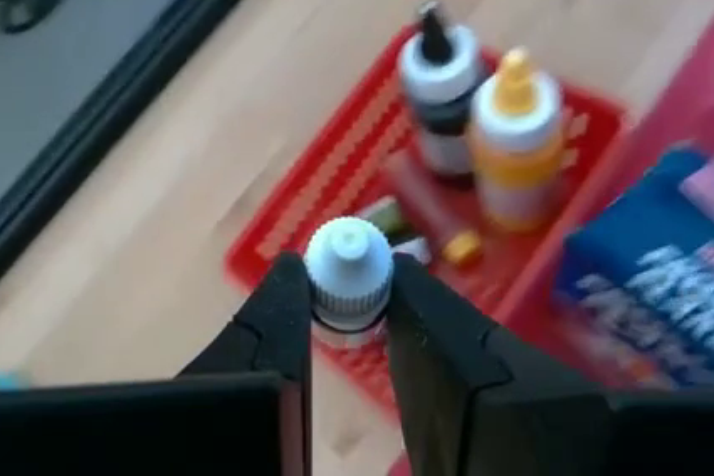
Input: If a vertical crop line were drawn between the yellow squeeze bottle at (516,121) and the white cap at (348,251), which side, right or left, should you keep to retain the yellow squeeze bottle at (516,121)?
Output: right
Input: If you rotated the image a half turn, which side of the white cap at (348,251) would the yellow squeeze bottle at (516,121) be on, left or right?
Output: left
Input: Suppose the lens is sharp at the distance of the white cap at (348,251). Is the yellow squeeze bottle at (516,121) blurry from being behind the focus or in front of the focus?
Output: behind the focus
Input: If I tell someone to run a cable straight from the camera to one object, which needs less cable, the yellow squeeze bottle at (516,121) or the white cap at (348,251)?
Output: the white cap
